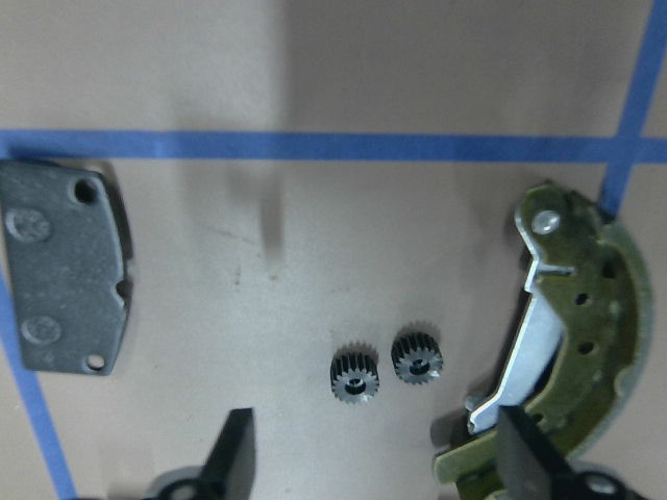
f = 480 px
Question: Whether the gear @ column 415, row 351 is to the gripper's right. Reply YES or NO.
Answer: YES.

Question: How much more forward travel do the fingers need to be level with the gear @ column 415, row 351?
Answer: ~0.048m.

